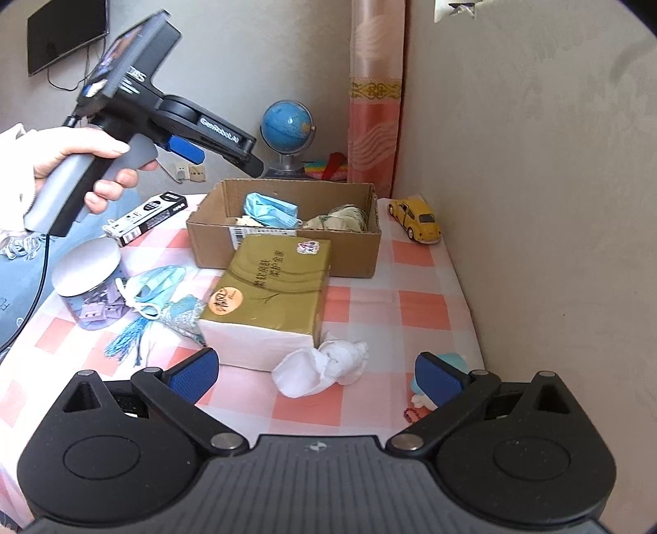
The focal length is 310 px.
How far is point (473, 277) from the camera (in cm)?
32.8
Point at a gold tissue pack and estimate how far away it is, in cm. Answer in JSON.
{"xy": [270, 283], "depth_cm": 26.4}
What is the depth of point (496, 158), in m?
0.269
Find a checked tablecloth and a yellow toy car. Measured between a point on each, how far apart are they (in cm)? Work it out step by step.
Checked tablecloth: pixel (369, 296), depth ≈ 34.1 cm
Yellow toy car: pixel (417, 217), depth ≈ 42.4 cm
Difference across the image ≈ 13.9 cm
Depth difference = 42.4 - 34.1 = 8.3 cm
Distance = sqrt(difference across the image^2 + depth difference^2) = sqrt(13.9^2 + 8.3^2) = 16.2 cm
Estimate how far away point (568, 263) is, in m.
0.161
